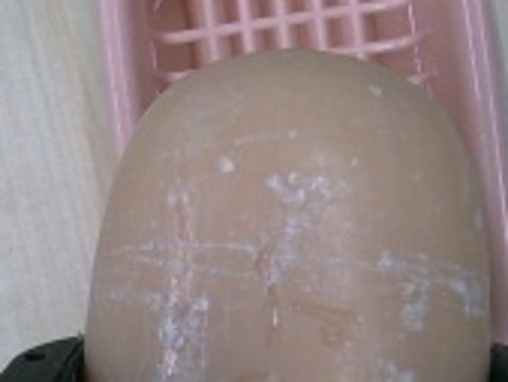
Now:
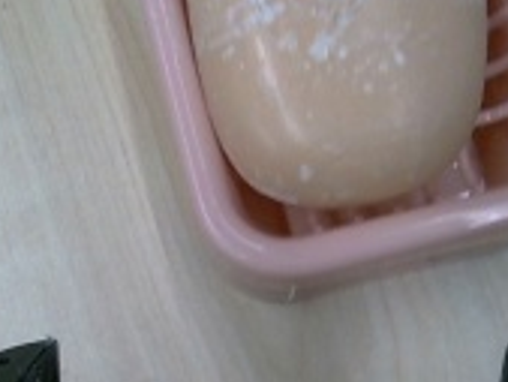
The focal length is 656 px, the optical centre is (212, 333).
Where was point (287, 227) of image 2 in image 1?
hidden
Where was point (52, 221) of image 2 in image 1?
[12, 318]
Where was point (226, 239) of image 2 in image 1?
out of view
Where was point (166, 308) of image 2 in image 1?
out of view
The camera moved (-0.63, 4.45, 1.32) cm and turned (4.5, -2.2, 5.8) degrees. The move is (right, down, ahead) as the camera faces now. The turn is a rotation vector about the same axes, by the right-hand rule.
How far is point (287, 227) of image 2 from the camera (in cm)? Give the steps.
In image 1: hidden, so can't triangulate
Depth ≈ 14.2 cm
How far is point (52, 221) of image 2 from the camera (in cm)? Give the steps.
In image 1: (12, 318)
Lens distortion: small
Without the rotation = (12, 318) rotated by (-4.5, 2.2, -5.8) degrees = (41, 388)
Disparity in y = 388 - 221 = 167 px
Pixels from centre = 388 - 333 = 55 px
Depth = (focal length * move down - pixels from centre * move ahead) / disparity = (656 * 4.45 - 55 * 1.32) / 167 = (2919.2 - 72.6) / 167 = 2846.6 / 167 = 17.0 cm
